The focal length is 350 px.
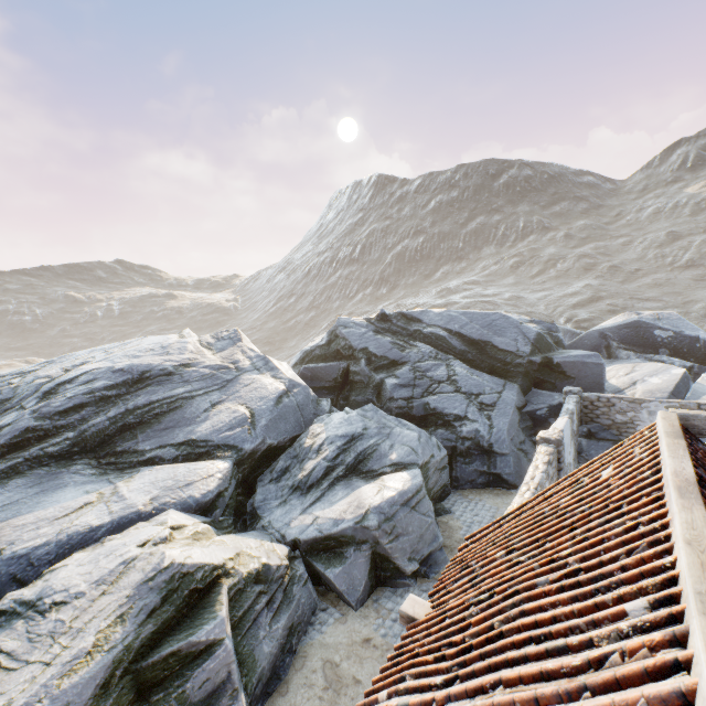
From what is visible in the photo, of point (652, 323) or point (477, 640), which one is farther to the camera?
point (652, 323)

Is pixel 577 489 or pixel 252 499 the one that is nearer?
pixel 577 489

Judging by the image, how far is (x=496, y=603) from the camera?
13.5 feet

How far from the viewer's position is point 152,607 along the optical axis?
6.31 metres

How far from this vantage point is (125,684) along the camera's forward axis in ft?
18.2

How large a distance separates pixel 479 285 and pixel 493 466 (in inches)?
2093

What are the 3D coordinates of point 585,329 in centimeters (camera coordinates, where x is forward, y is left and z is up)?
(3659, -2407, 246)

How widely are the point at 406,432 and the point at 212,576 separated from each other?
8184 millimetres

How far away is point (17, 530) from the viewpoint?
909cm

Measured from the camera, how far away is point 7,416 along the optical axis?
1378 cm

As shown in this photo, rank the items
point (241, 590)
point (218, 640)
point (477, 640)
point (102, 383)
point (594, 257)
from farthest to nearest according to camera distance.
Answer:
point (594, 257) > point (102, 383) > point (241, 590) > point (218, 640) > point (477, 640)

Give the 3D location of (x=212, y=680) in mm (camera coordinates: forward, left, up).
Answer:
(6066, 2417, -5621)

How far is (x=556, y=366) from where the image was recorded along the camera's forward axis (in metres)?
18.2

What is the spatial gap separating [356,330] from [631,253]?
60.0m

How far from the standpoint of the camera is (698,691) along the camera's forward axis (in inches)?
69.0

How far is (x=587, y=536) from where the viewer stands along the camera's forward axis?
3.86 meters

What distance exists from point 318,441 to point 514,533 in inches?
353

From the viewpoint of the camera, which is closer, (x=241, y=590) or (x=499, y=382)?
(x=241, y=590)

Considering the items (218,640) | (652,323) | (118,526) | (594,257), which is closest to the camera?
(218,640)

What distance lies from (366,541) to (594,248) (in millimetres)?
71655

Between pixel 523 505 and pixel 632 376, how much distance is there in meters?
16.8

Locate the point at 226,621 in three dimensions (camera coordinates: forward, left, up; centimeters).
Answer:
(659, 236, -502)

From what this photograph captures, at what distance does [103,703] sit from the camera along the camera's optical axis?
5254mm
